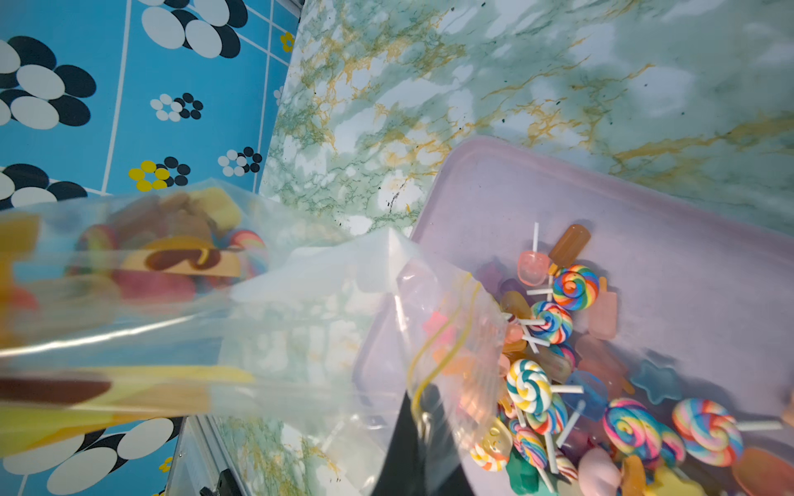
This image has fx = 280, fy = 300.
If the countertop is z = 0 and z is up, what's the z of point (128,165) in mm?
151
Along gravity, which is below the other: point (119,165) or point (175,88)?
point (175,88)
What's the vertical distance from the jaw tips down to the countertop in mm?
137
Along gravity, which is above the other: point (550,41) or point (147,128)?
point (147,128)
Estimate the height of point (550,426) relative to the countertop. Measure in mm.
29
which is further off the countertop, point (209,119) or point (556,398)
point (209,119)
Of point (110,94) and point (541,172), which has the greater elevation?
point (110,94)
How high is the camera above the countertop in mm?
220
